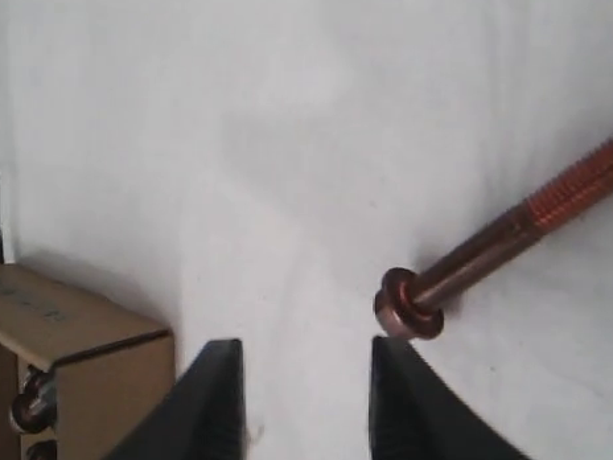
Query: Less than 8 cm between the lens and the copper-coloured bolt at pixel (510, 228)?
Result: nope
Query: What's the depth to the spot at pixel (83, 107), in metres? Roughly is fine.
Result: 0.29
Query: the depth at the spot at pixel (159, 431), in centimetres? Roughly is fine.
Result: 8
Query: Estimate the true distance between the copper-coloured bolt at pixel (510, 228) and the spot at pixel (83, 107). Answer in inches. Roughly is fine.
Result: 8
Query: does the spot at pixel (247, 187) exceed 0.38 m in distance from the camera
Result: nope
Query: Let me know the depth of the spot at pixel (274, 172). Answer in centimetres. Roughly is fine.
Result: 22
